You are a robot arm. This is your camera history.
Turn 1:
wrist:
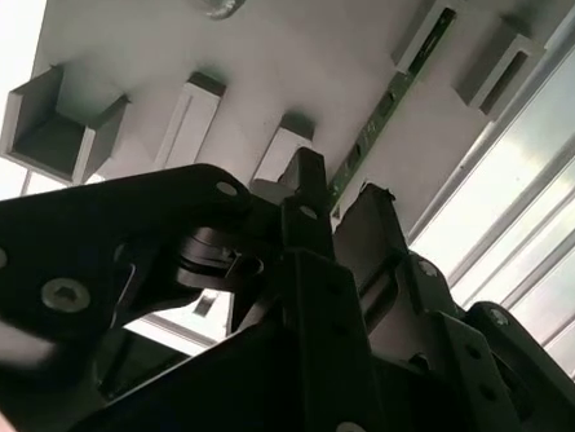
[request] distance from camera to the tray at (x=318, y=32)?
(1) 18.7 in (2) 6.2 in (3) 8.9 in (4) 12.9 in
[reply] 3
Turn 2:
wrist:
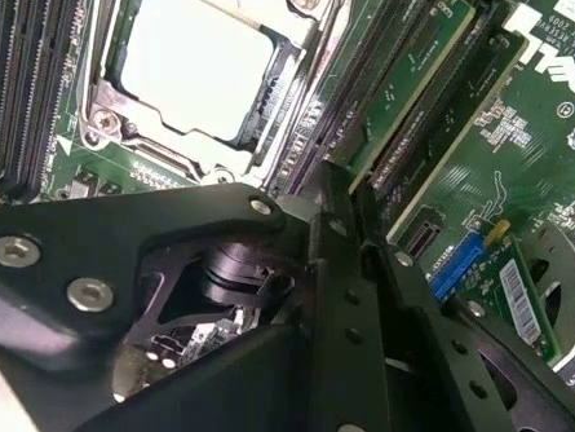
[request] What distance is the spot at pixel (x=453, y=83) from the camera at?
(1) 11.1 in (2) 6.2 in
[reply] 2
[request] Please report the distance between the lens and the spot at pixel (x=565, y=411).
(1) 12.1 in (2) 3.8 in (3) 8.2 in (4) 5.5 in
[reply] 2
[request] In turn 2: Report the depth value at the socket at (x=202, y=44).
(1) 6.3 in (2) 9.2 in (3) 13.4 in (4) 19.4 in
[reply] 1
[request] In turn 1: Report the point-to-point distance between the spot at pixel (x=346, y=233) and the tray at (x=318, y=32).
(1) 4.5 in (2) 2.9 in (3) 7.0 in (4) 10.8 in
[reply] 1
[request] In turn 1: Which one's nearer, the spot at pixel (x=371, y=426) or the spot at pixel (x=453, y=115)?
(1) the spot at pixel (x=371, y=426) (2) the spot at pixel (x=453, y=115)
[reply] 1
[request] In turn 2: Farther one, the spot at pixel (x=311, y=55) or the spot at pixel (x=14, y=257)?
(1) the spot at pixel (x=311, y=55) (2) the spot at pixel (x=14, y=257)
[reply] 1
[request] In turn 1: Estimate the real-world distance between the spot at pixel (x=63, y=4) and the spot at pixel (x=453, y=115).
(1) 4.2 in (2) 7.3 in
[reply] 2
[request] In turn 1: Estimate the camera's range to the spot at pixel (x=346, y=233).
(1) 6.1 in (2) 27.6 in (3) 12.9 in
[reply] 1
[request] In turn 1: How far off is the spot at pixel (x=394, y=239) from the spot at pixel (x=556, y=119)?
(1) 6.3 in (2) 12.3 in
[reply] 1
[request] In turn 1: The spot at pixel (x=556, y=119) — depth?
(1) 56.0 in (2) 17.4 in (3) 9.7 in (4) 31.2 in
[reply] 3
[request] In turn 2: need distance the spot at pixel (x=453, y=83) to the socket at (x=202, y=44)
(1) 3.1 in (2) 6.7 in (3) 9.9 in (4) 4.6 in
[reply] 1
